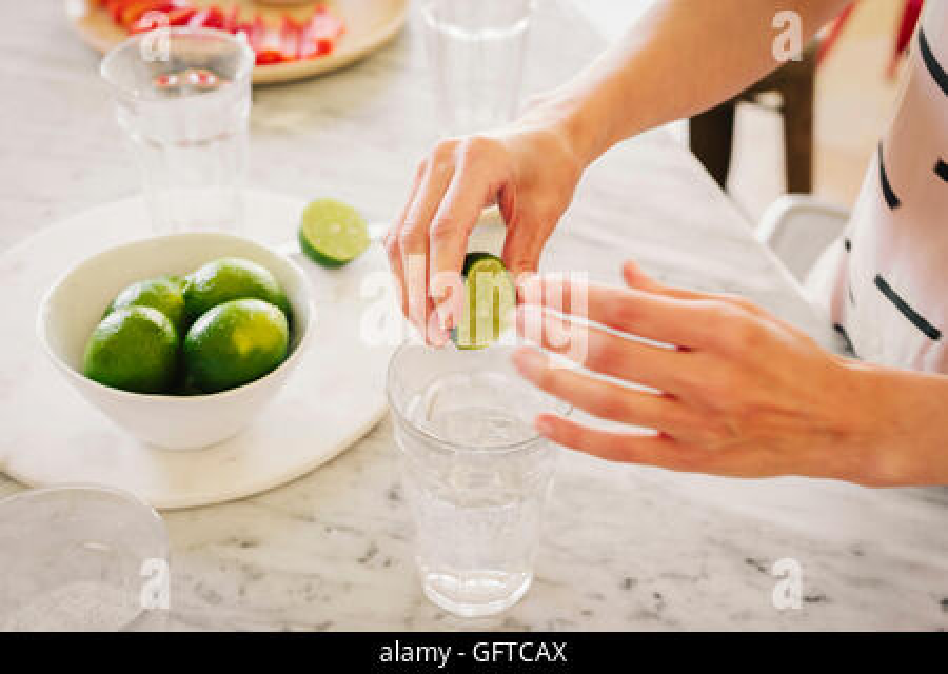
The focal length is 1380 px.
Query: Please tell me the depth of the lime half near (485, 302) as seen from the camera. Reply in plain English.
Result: Its depth is about 70.9 cm.
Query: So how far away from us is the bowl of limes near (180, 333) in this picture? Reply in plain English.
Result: That's 73.8 cm.
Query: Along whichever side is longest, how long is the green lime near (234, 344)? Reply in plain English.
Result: I make the green lime near (234, 344) about 5.8 cm.
